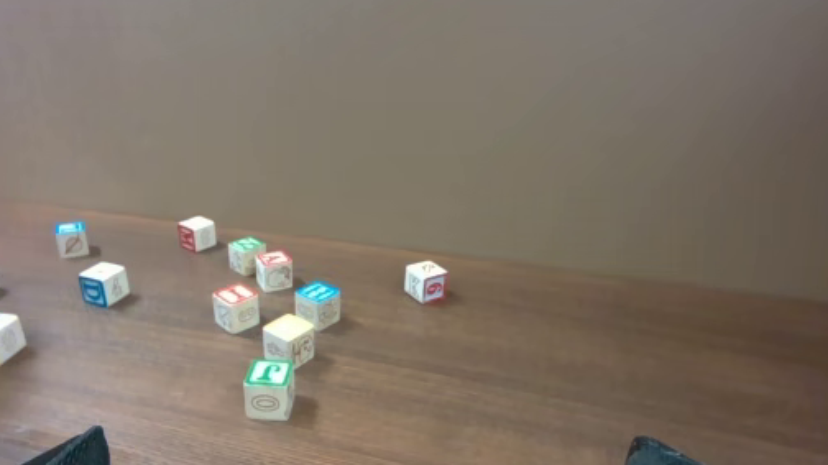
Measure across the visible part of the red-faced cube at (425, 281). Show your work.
Actual size ≈ 4.0 cm
Endpoints: (425, 262), (425, 303)
Size in the image = 303 − 262 = 41 px
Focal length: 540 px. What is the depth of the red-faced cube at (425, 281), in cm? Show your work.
Distance = focal length × actual size / size in the image = 540 × 4.0 / 41 = 52.7 cm
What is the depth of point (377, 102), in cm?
58.0
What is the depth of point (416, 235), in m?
0.635
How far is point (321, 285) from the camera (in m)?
0.487
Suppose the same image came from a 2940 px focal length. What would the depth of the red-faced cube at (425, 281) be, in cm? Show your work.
Distance = focal length × actual size / size in the image = 2940 × 4.0 / 41 = 286.8 cm
